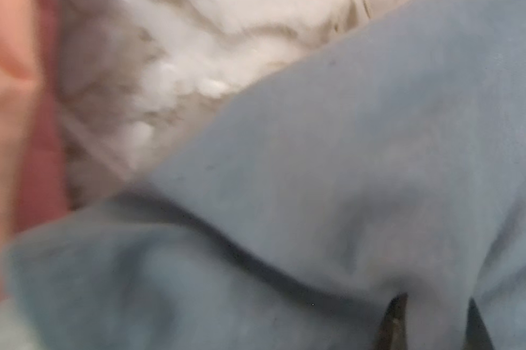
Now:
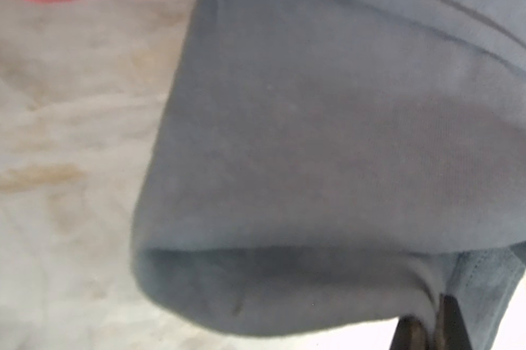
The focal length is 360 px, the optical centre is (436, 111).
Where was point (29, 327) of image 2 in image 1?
out of view
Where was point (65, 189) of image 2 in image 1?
out of view
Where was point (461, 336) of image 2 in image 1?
on the gripper
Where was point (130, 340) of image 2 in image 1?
out of view
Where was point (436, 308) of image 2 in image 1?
on the gripper
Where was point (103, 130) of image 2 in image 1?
out of view
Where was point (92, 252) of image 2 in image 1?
out of view
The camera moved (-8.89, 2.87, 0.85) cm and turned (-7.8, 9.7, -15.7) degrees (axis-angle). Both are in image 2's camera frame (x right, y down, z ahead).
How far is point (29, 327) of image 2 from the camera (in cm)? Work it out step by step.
Same point in image 1: out of view, so can't triangulate
Estimated depth ≈ 10.5 cm
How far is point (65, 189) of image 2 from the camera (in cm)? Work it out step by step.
Same point in image 1: out of view, so can't triangulate
Estimated depth ≈ 10.6 cm
